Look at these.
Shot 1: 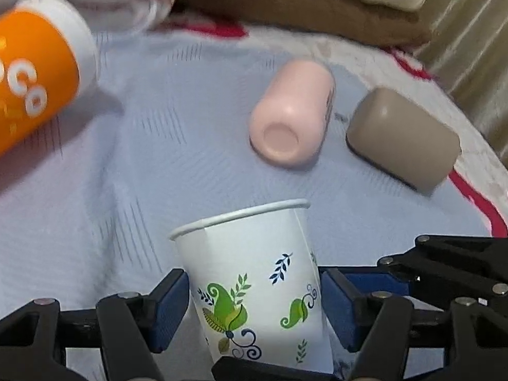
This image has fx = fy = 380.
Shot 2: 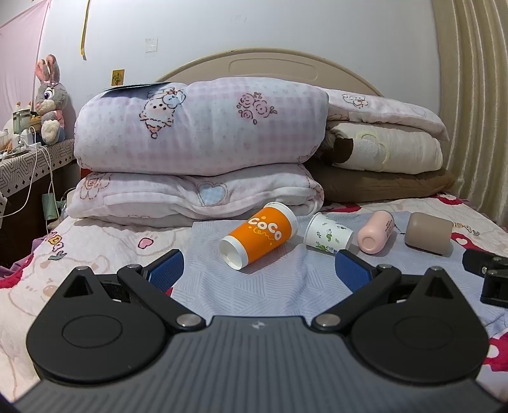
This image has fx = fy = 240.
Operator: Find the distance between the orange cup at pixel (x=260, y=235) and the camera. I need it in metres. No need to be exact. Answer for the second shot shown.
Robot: I'd estimate 0.39 metres.
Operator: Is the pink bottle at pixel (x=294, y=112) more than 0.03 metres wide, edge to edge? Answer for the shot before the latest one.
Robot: yes
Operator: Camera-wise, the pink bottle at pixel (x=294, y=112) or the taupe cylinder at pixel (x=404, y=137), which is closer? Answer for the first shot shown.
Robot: The pink bottle sits closer.
